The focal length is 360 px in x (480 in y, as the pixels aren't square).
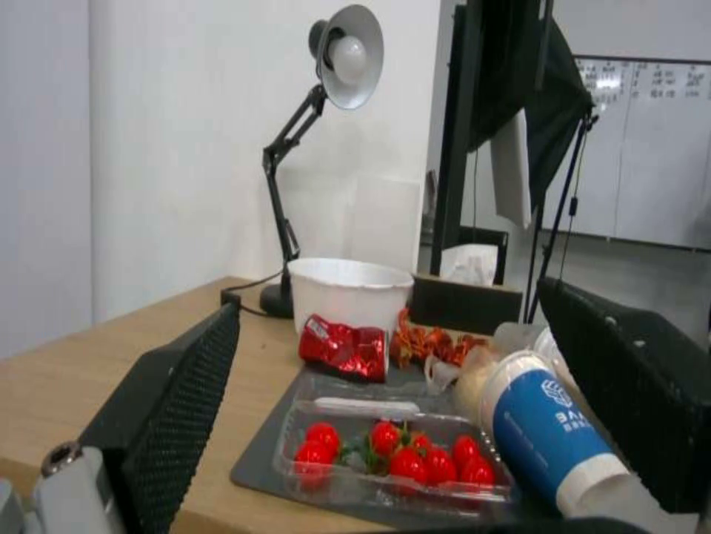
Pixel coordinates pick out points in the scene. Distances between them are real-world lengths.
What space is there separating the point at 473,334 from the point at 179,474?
72.9 centimetres

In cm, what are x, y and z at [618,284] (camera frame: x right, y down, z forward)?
(194.9, 4.9, 267.9)

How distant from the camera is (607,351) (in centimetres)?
8.8

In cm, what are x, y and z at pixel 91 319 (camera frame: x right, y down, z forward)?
(-75.8, 9.3, 101.8)

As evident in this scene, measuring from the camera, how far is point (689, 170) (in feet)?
7.292

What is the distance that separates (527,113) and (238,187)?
99.0cm

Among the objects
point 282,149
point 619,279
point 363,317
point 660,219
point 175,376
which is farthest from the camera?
point 619,279

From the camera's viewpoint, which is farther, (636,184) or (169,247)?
(636,184)

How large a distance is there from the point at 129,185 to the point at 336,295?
2.448 feet

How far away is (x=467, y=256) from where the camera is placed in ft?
2.602

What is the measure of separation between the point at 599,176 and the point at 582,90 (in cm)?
124.9

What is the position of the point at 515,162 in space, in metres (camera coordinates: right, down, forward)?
(0.559, -0.296, 1.265)

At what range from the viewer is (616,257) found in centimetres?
265.9

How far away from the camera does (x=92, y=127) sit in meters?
0.947

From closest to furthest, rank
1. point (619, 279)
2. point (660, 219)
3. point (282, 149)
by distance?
point (282, 149) → point (660, 219) → point (619, 279)

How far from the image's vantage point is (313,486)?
0.276m

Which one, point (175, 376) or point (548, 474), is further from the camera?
point (548, 474)

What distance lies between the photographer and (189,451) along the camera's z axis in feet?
0.260

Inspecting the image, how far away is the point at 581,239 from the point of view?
2686 millimetres

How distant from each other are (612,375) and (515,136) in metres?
1.291

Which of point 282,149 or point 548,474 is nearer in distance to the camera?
point 548,474

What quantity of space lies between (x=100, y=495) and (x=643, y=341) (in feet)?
0.359

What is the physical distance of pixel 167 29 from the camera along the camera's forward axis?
2.901 ft
